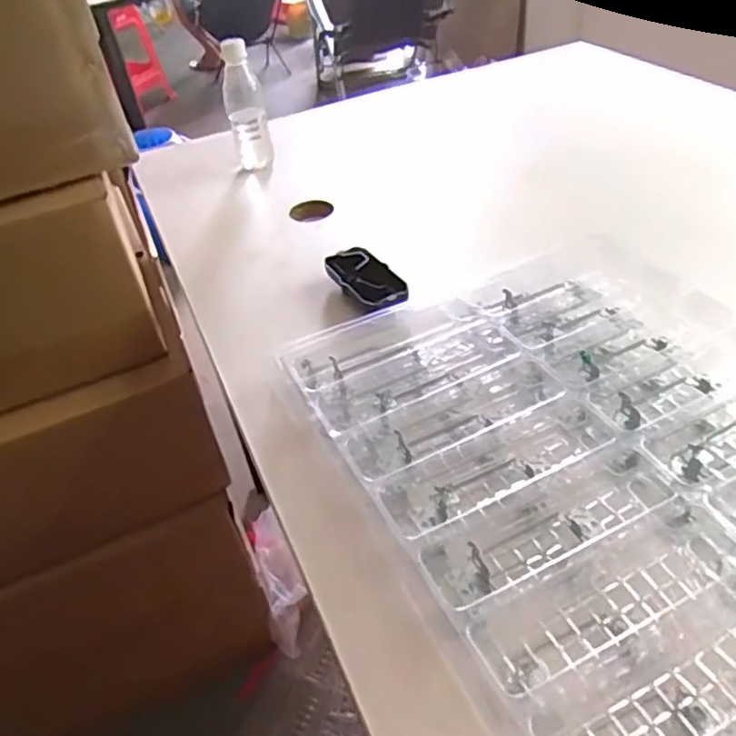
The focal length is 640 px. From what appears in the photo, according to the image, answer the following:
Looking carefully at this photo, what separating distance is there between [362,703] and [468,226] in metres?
0.617

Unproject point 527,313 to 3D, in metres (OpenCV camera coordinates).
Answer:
(0.141, -0.048, 0.568)

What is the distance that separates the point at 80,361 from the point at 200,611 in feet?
1.572

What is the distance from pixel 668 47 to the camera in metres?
2.043

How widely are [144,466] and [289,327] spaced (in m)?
0.332

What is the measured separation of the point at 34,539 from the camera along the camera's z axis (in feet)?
2.889

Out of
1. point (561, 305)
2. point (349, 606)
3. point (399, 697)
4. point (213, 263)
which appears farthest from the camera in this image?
point (213, 263)

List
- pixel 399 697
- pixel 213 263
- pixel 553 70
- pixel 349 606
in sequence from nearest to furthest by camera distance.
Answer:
1. pixel 399 697
2. pixel 349 606
3. pixel 213 263
4. pixel 553 70

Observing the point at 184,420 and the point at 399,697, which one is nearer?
the point at 399,697

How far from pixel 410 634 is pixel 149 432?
19.54 inches

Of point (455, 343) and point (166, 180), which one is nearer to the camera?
point (455, 343)

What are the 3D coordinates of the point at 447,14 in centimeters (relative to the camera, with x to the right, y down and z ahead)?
(28.2, -125.3, 228.6)

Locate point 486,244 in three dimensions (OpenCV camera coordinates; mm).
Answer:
(149, -154, 807)

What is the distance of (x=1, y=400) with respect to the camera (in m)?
0.750

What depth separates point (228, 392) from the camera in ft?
1.897

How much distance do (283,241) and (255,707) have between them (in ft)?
2.451

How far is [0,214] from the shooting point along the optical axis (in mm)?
613

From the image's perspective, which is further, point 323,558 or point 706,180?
point 706,180

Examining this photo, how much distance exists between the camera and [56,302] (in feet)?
2.292

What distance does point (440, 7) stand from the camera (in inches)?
88.27

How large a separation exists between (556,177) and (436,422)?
0.569m

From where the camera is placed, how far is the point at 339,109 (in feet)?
3.368

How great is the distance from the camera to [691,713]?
321mm
